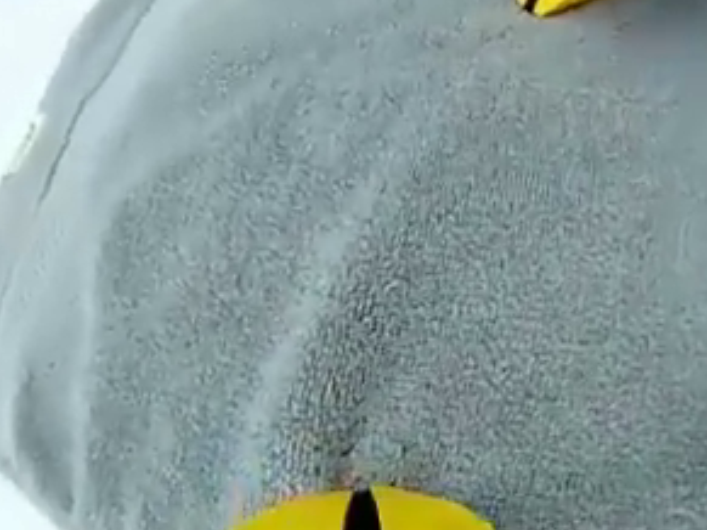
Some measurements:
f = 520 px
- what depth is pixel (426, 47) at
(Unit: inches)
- roughly 6.5 inches
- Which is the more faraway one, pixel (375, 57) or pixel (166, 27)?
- pixel (166, 27)
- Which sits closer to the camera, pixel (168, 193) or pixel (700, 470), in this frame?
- pixel (700, 470)
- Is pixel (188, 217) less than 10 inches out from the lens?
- yes
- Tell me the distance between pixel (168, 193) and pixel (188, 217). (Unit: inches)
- roughly 0.7 inches
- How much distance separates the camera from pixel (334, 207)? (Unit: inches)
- roughly 6.0 inches
